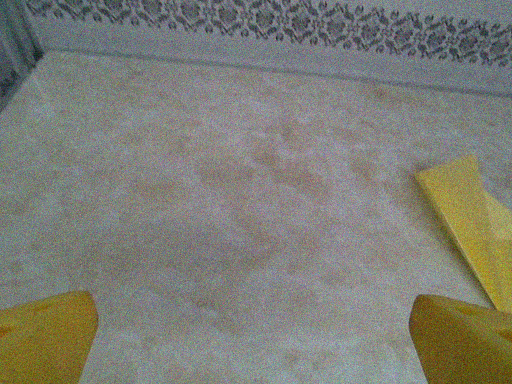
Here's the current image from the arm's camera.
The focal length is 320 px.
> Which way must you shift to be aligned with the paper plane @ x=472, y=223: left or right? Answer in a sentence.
For alignment with the paper plane @ x=472, y=223, the direction of travel is right.
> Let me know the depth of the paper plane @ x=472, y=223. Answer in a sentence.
The paper plane @ x=472, y=223 appears at a camera distance of 34.6 centimetres.
